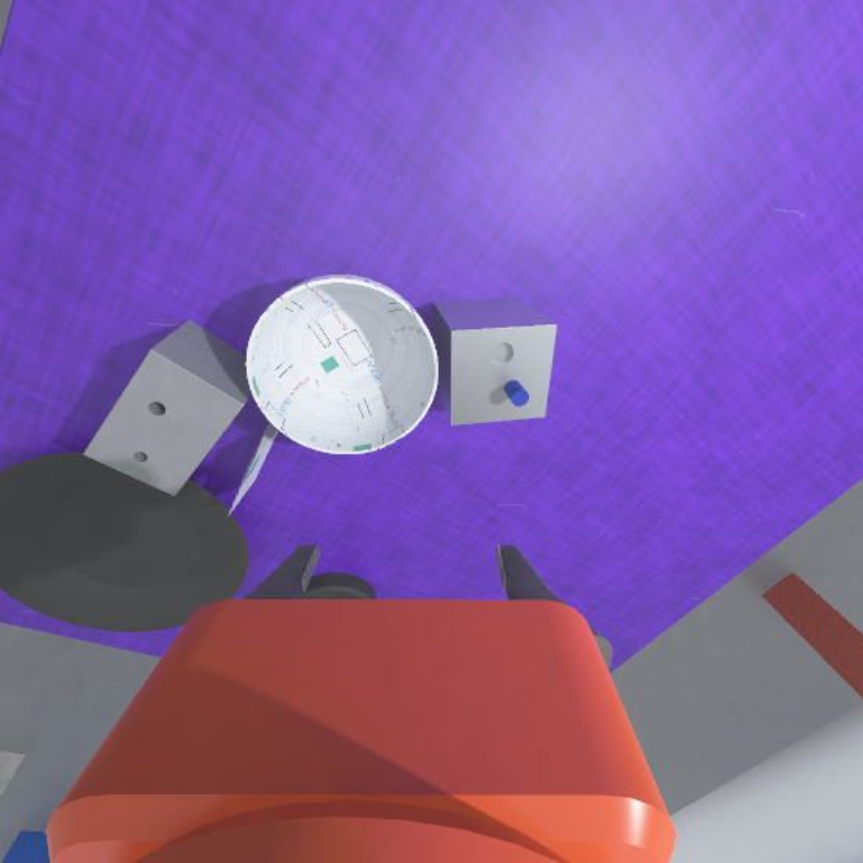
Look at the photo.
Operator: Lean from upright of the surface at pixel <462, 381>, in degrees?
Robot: About 90 deg
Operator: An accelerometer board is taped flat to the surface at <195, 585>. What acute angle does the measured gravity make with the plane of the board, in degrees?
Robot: About 70 deg
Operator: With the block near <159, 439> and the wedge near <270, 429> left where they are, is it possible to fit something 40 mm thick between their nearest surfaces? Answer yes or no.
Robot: No
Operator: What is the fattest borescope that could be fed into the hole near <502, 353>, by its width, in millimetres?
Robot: About 14 mm
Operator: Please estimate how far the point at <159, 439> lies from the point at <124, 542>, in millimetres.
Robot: About 166 mm
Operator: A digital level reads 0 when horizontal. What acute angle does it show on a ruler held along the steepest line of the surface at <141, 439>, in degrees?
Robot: About 0 deg
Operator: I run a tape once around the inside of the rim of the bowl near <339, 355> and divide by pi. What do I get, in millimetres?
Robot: About 109 mm
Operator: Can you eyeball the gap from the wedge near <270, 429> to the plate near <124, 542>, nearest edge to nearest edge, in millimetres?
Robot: About 18 mm
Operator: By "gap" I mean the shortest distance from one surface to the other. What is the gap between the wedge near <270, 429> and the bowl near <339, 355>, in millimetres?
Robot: About 34 mm
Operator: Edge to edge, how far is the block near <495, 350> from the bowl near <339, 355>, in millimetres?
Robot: About 6 mm
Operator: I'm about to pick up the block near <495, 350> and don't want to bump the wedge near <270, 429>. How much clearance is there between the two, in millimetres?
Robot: About 127 mm
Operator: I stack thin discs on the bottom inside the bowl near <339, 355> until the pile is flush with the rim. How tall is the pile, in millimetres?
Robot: About 57 mm
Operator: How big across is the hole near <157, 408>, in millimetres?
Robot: About 9 mm
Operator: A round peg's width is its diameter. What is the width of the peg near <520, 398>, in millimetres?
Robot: About 11 mm
